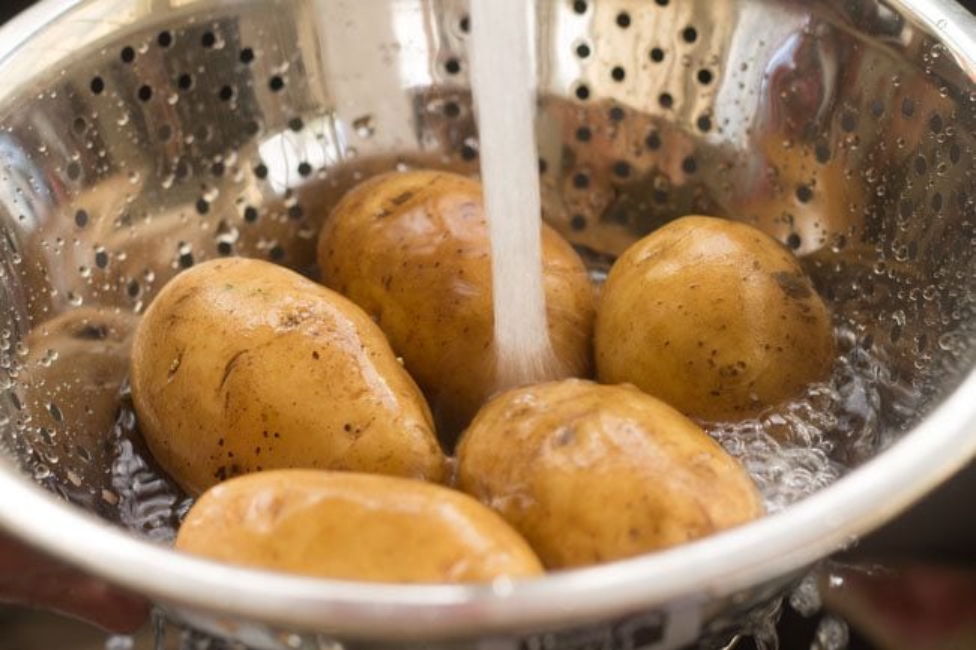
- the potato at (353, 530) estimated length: 8cm
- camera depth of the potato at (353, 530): 46cm
